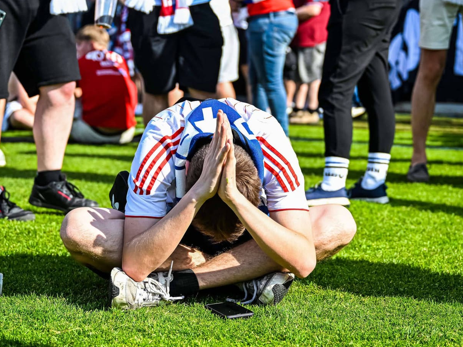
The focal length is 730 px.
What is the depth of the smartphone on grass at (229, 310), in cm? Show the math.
Endpoints: (205, 306), (253, 314)
Physical span ~ 15.6 cm
Span in the image = sqrt((253 - 205)**2 + (314 - 306)**2) = 49 px
Distance from the camera = focal length * physical span / span in the image = 730 * 15.6 / 49 = 232.4 cm
